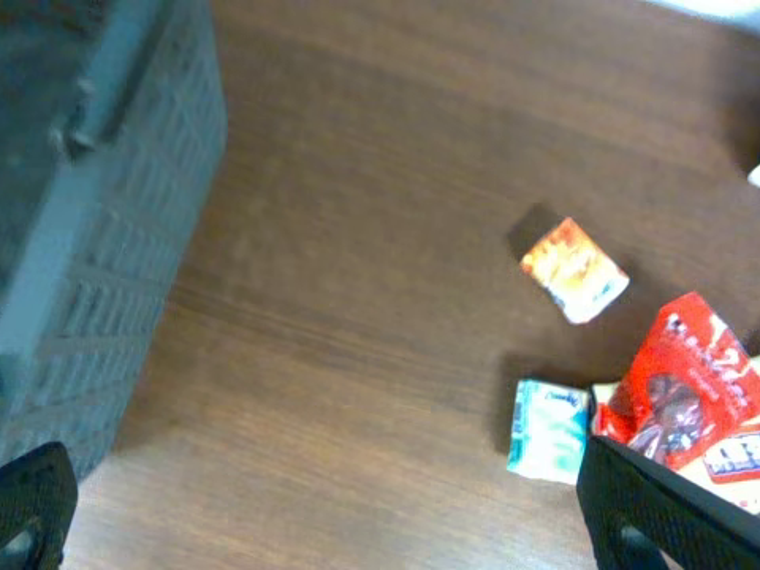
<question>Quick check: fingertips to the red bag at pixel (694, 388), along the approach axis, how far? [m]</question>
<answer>Roughly 0.240 m</answer>
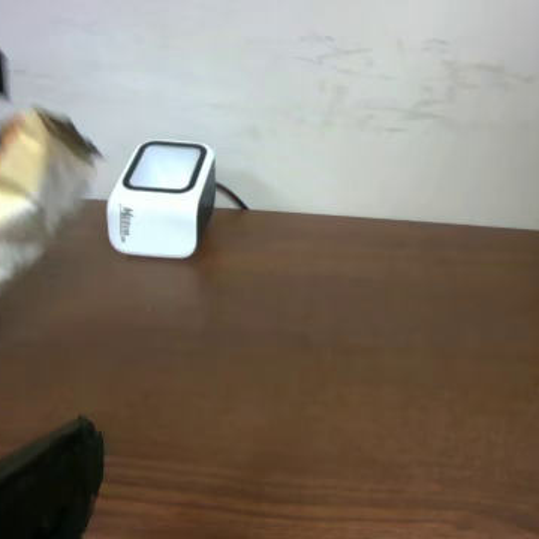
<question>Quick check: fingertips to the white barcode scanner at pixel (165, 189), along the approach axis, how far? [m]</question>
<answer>Roughly 0.406 m</answer>
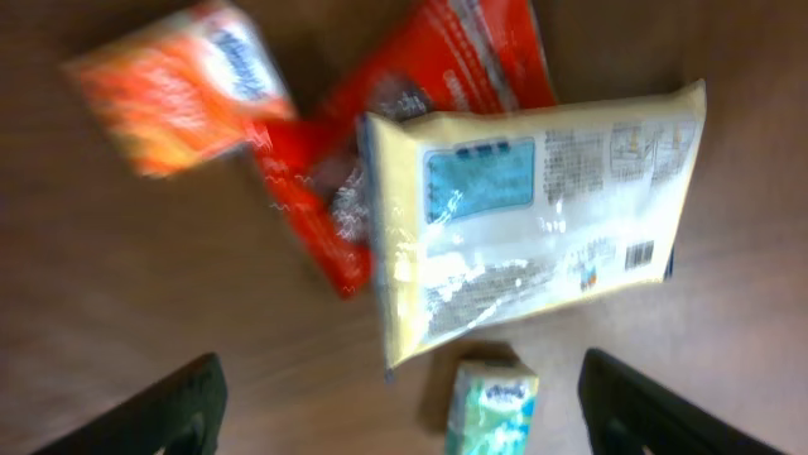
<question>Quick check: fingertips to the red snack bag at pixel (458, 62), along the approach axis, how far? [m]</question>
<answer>Roughly 0.146 m</answer>
